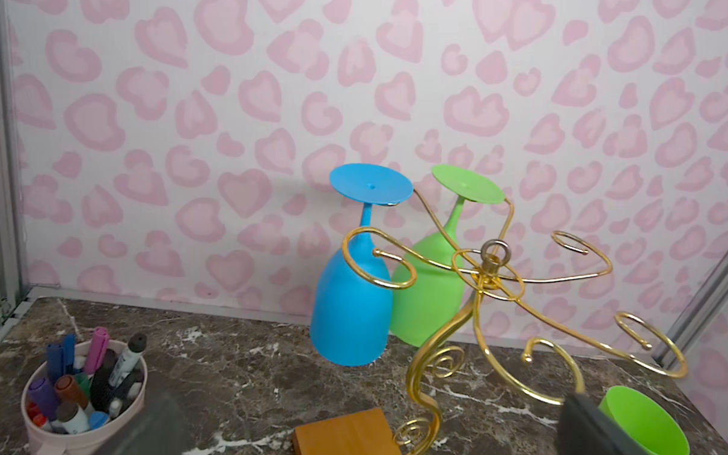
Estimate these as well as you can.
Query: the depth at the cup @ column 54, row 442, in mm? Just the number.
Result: 346
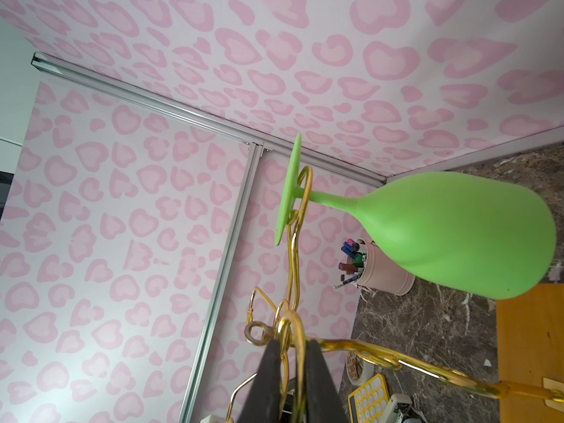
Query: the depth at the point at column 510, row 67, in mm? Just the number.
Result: 275
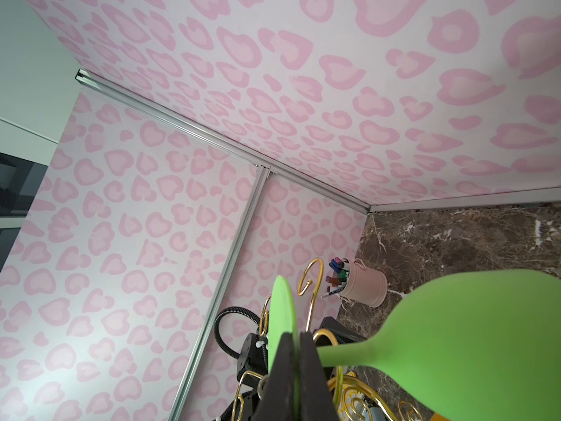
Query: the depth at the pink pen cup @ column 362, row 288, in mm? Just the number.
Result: 579
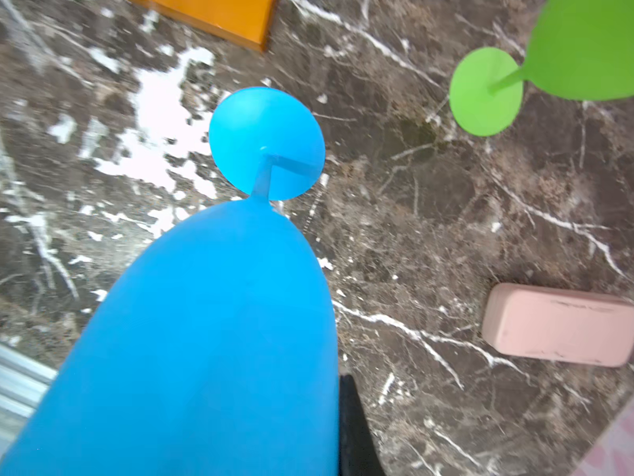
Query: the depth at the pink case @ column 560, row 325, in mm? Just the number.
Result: 262
